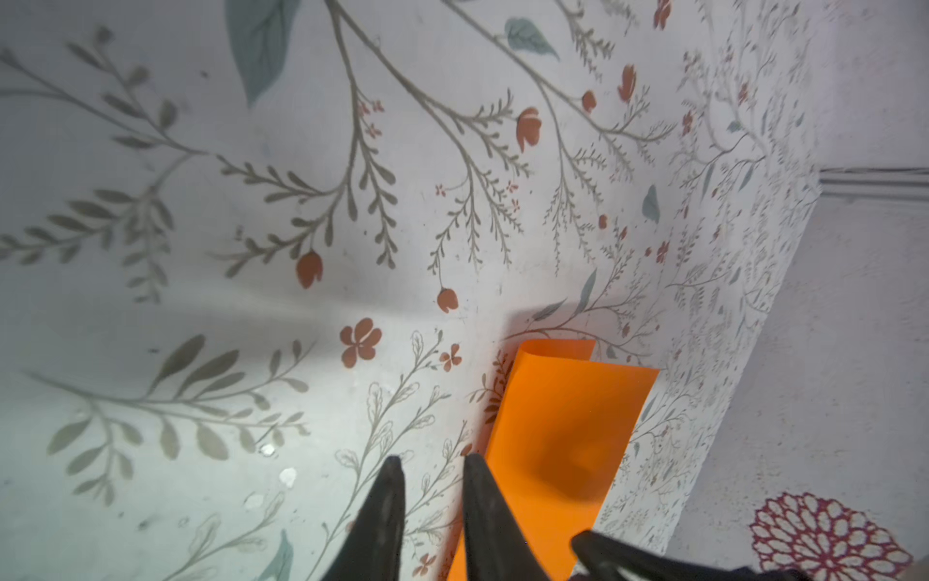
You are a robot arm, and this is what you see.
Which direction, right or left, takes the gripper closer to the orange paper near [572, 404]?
Right.
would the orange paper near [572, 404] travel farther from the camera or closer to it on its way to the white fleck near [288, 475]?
Closer.
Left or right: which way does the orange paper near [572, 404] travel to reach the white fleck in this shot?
Left.
